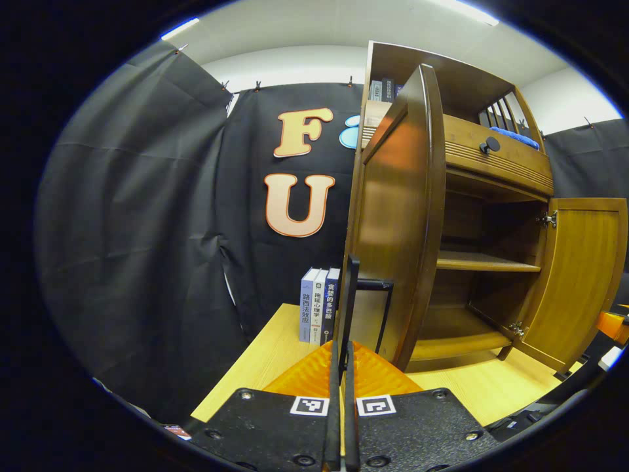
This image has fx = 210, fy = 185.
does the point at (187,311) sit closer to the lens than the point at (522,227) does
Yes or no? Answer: No
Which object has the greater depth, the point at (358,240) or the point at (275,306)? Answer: The point at (275,306)
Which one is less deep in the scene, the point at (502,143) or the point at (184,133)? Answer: The point at (502,143)
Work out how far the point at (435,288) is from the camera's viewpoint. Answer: ~72.4 cm
